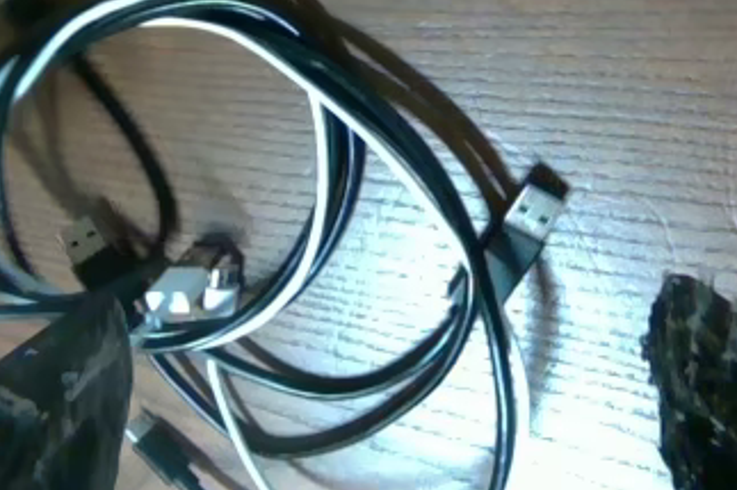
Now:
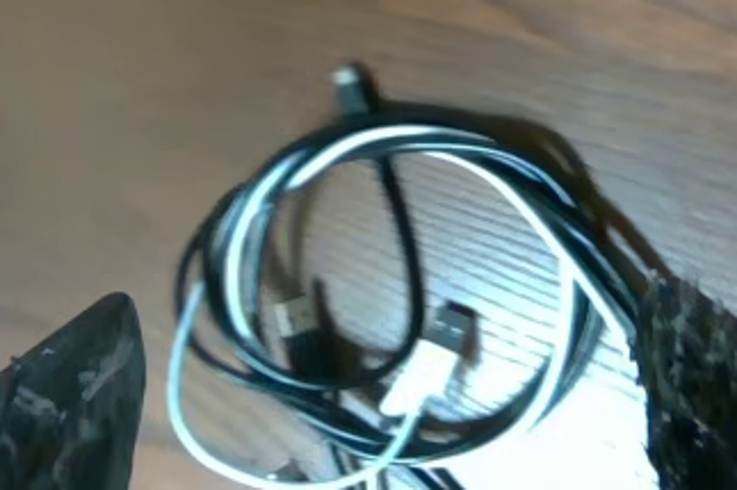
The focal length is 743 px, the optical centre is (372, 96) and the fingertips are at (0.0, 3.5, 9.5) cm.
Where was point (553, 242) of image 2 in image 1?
[296, 78]
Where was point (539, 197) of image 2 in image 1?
[269, 36]
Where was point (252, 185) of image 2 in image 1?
out of view
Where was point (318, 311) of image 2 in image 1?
[107, 221]
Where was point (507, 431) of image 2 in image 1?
[286, 289]
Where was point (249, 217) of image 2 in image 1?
out of view
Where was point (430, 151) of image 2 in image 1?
[150, 19]
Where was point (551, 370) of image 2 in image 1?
[316, 218]
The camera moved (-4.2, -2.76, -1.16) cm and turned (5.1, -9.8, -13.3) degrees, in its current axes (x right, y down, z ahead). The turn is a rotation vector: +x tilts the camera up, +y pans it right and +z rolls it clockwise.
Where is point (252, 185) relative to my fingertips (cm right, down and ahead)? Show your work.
Same point in image 1: out of view, so can't triangulate
Depth ≈ 25.8 cm
Right of the camera = (x - centre x) · depth / focal length = (252 - 372) · 25.8 / 743 = -4.2 cm
Down from the camera = (y - centre y) · depth / focal length = (185 - 96) · 25.8 / 743 = 3.1 cm
From the fingertips = (right, down, depth) - fingertips = (-4.2, 3.1, 25.8) - (0.0, 3.5, 9.5) = (-4.2, -0.4, 16.3) cm
Between the fingers? no
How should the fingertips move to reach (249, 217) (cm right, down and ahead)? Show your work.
Same point in image 1: out of view, so can't triangulate
Depth ≈ 25.8 cm
Right of the camera = (x - centre x) · depth / focal length = (249 - 372) · 25.8 / 743 = -4.3 cm
Down from the camera = (y - centre y) · depth / focal length = (217 - 96) · 25.8 / 743 = 4.2 cm
From the fingertips = (right, down, depth) - fingertips = (-4.3, 4.2, 25.8) - (0.0, 3.5, 9.5) = (-4.3, 0.7, 16.3) cm
Between the fingers? no
